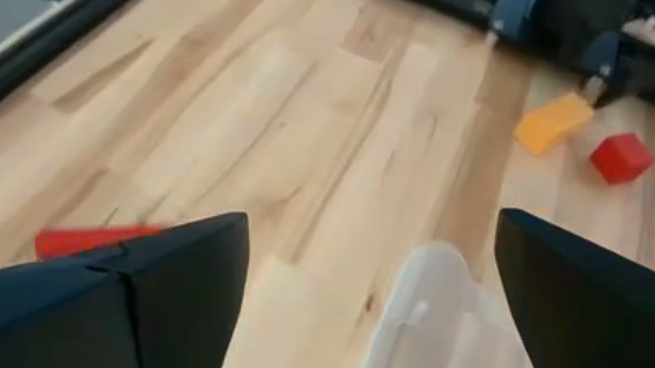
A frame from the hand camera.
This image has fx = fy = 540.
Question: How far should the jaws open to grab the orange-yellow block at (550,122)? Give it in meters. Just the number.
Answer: 0.03

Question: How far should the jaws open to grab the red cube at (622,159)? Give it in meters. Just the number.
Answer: 0.04

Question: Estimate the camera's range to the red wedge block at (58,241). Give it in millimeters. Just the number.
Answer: 305

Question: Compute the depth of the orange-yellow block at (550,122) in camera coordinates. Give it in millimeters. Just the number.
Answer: 434

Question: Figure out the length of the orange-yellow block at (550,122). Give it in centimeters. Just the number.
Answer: 7

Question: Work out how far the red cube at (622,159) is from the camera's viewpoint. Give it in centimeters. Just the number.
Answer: 42

